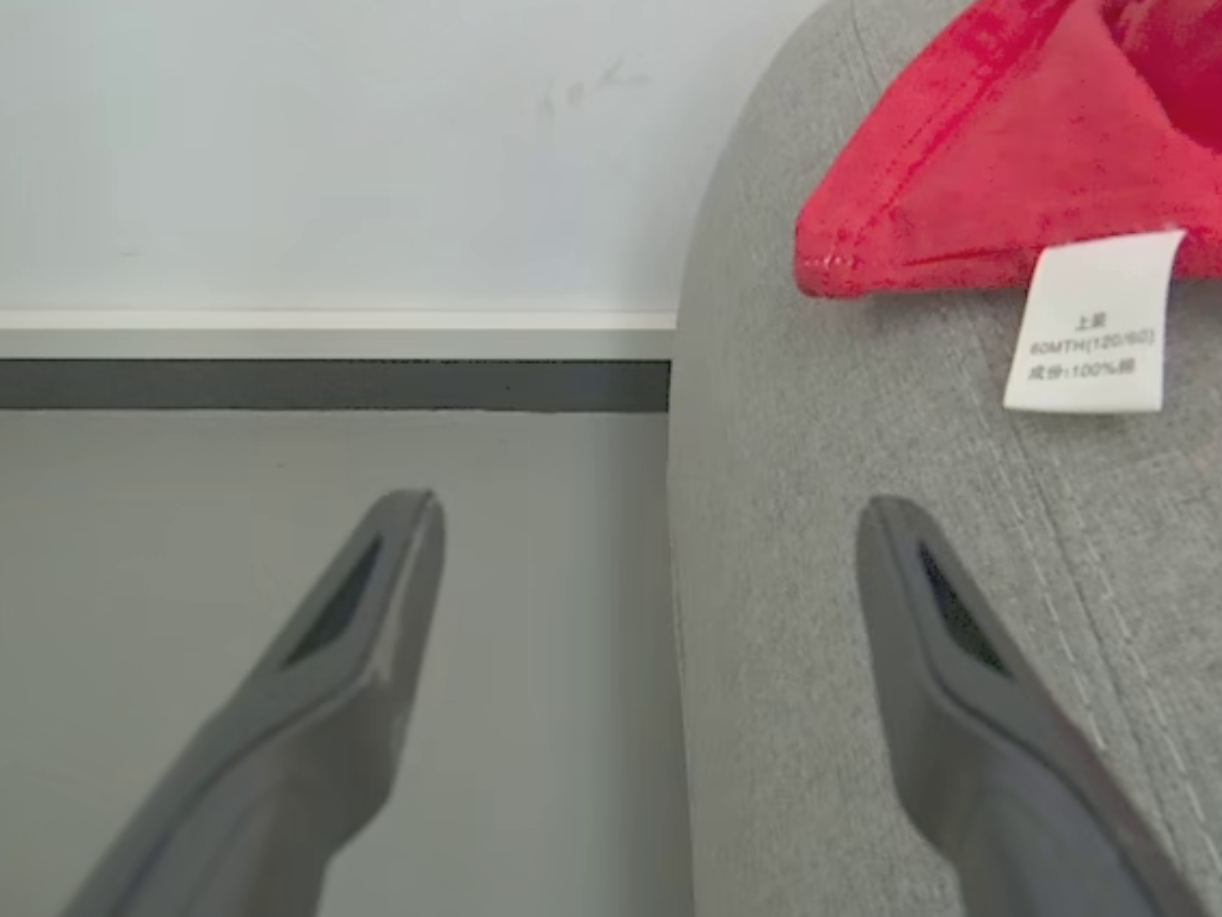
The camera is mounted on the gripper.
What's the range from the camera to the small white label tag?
17.3cm or so.

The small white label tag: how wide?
I'd estimate 2.2cm.

